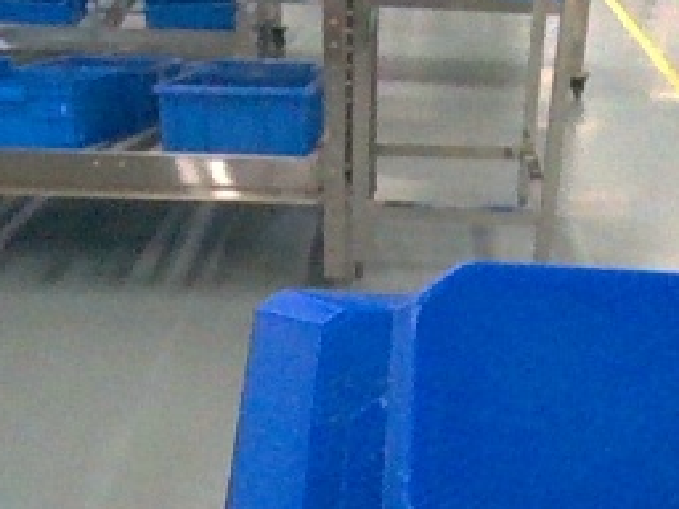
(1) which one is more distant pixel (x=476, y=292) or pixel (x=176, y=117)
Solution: Pixel (x=176, y=117)
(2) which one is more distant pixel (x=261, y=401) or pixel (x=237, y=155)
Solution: Pixel (x=237, y=155)
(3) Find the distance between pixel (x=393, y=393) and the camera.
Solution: 0.065 m
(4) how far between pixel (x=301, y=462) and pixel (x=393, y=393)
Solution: 0.011 m
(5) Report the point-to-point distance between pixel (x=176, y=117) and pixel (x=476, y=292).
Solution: 2.478 m
